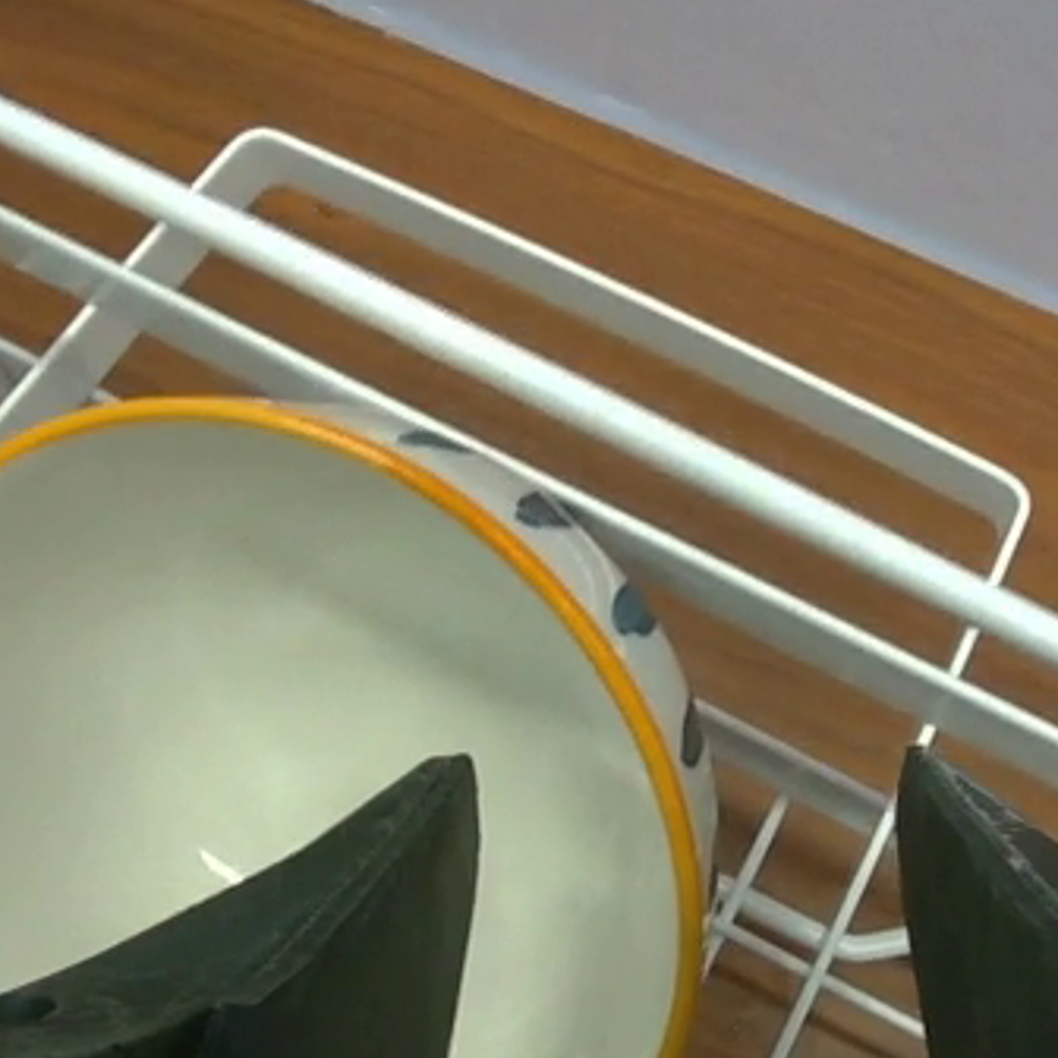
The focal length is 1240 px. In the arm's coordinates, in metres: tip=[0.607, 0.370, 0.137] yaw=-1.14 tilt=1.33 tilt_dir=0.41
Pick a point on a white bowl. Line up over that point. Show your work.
White bowl: pixel (171, 628)
Going straight down, the gripper lands at: (684, 779)
Error right in the picture ~ -0.068 m
Error up in the picture ~ 0.022 m
Picture right, in the arm's axes = (cos(yaw), sin(yaw)) = (cos(-1.14), sin(-1.14)) = (0.418, -0.909)
Picture up, in the arm's axes = (-sin(yaw), cos(yaw)) = (0.909, 0.418)
Move = error right * picture right + error up * picture up = -0.068 * (0.418, -0.909) + 0.022 * (0.909, 0.418) = (-0.008, 0.071) m
Goal = tip + move = (0.607, 0.370) + (-0.008, 0.071) = (0.599, 0.441) m
Distance to move = sqrt((-0.008)**2 + 0.071**2) = 0.071 m
Already lined up (within 0.02 m)? 0.071 >= 0.02, so no
